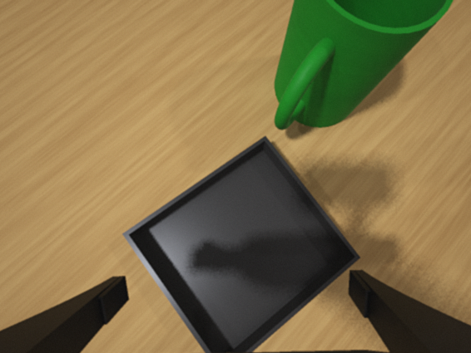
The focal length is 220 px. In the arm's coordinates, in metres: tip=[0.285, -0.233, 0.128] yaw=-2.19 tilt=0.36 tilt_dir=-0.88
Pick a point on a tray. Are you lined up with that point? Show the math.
Tray: at (241, 250)
Where the gripper would land: (237, 263)
Error right in the image ~ 0.003 m
Error up in the image ~ 0.010 m
Image right, in the arm's axes = (cos(yaw), sin(yaw)) = (cos(-2.19), sin(-2.19)) = (-0.580, -0.814)
Image up, in the arm's axes = (-sin(yaw), cos(yaw)) = (0.814, -0.580)
Move = error right * image right + error up * image up = 0.003 * (-0.580, -0.814) + 0.010 * (0.814, -0.580) = (0.006, -0.008) m
New position = tip + move = (0.285, -0.233) + (0.006, -0.008) = (0.291, -0.241) m
Distance to move = sqrt(0.006**2 + (-0.008)**2) = 0.010 m
Lined up (within 0.02 m)? 0.010 < 0.02, so yes
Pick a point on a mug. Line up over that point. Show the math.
Mug: at (349, 51)
Where the gripper would land: (237, 263)
Error right in the image ~ 0.059 m
Error up in the image ~ 0.114 m
Image right, in the arm's axes = (cos(yaw), sin(yaw)) = (cos(-2.19), sin(-2.19)) = (-0.580, -0.814)
Image up, in the arm's axes = (-sin(yaw), cos(yaw)) = (0.814, -0.580)
Move = error right * image right + error up * image up = 0.059 * (-0.580, -0.814) + 0.114 * (0.814, -0.580) = (0.059, -0.114) m
New position = tip + move = (0.285, -0.233) + (0.059, -0.114) = (0.344, -0.347) m
Distance to move = sqrt(0.059**2 + (-0.114)**2) = 0.128 m
Lined up before the move (within 0.02 m)? 0.128 >= 0.02, so no
